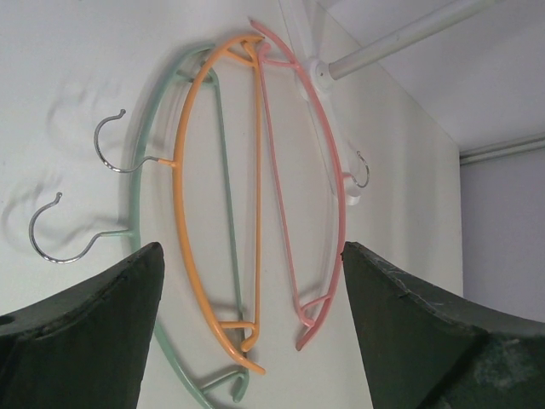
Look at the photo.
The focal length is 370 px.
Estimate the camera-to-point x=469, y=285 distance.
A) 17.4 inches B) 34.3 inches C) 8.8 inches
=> B
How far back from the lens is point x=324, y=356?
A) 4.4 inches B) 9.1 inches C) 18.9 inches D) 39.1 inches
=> C
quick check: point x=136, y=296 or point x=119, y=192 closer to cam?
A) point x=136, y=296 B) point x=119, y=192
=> A
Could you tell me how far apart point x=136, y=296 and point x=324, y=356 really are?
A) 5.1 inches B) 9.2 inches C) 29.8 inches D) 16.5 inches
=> D
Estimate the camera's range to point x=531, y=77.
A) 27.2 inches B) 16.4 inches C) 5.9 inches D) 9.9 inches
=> A
